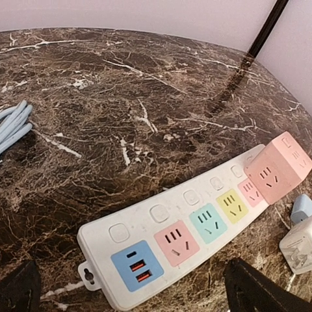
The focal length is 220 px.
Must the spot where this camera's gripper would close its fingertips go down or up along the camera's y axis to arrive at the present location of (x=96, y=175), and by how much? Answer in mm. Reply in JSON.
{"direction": "up", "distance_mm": 33}

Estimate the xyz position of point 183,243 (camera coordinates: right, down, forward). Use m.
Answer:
(0.025, 0.077, 0.187)

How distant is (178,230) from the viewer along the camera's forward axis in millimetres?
193

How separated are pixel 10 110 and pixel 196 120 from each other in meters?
0.27

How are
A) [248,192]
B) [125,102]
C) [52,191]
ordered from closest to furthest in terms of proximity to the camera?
[52,191], [248,192], [125,102]

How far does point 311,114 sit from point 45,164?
33.63 inches

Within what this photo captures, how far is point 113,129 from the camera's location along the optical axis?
0.28 meters

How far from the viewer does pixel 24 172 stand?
204 mm

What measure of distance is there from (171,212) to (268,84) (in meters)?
0.61

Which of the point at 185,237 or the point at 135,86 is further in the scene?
the point at 135,86

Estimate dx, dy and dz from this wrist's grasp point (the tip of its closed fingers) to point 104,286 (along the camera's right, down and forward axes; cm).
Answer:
(-2.8, 4.4, 5.3)

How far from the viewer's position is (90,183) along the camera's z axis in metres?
0.23

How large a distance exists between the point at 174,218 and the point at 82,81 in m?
0.25

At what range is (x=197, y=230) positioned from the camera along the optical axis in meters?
0.20

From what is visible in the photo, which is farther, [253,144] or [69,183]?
[253,144]

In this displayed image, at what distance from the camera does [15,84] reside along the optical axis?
27.6 centimetres

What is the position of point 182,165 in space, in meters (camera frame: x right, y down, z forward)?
(0.034, 0.012, 0.284)

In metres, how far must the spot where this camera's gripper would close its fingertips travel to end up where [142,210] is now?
0.10

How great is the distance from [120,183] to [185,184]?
0.228 ft

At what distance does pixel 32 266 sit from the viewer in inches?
3.10

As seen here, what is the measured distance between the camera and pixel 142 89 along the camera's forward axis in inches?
14.17

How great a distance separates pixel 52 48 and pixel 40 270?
1.267 ft

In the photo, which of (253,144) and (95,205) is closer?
(95,205)

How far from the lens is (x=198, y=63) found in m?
0.51

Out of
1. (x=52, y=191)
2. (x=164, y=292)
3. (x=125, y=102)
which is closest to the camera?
(x=164, y=292)

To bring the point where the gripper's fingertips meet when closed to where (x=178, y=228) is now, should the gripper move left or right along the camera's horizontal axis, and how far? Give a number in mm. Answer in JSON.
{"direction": "right", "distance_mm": 29}

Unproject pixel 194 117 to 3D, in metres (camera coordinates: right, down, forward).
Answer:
(0.064, -0.063, 0.360)
